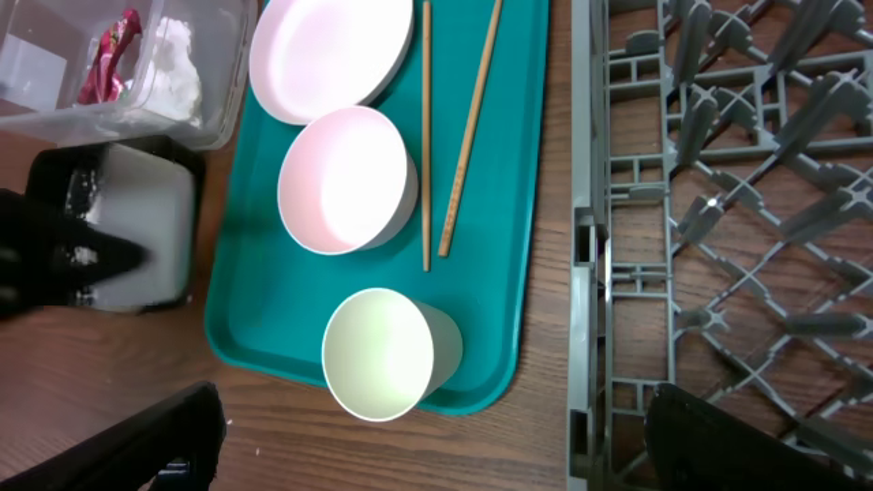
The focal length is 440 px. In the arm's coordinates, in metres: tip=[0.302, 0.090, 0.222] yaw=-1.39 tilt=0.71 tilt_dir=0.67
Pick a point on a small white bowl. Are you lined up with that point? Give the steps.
Small white bowl: at (329, 42)
Where the gripper would land, going straight down: (560, 351)
Error right in the image ≈ -0.206 m
Error up in the image ≈ 0.291 m
Image right, in the arm's axes = (cos(yaw), sin(yaw)) = (cos(-1.39), sin(-1.39)) = (0.180, -0.984)
Image up, in the arm's axes = (-sin(yaw), cos(yaw)) = (0.984, 0.180)
Move = error right * image right + error up * image up = -0.206 * (0.180, -0.984) + 0.291 * (0.984, 0.180) = (0.249, 0.255) m
Goal = tip + move = (0.302, 0.090) + (0.249, 0.255) = (0.551, 0.345) m
Length of the move = sqrt(0.249^2 + 0.255^2) = 0.356 m
Lined up (within 0.02 m)? 0.356 >= 0.02, so no
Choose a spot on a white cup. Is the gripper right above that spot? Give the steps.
White cup: at (392, 347)
Where the gripper would land, going straight down: (560, 351)
Error right in the image ≈ -0.097 m
Error up in the image ≈ 0.003 m
Image right, in the arm's axes = (cos(yaw), sin(yaw)) = (cos(-1.39), sin(-1.39)) = (0.180, -0.984)
Image up, in the arm's axes = (-sin(yaw), cos(yaw)) = (0.984, 0.180)
Move = error right * image right + error up * image up = -0.097 * (0.180, -0.984) + 0.003 * (0.984, 0.180) = (-0.015, 0.096) m
Goal = tip + move = (0.302, 0.090) + (-0.015, 0.096) = (0.287, 0.186) m
Length of the move = sqrt((-0.015)^2 + 0.096^2) = 0.097 m
Lined up (within 0.02 m)? 0.097 >= 0.02, so no
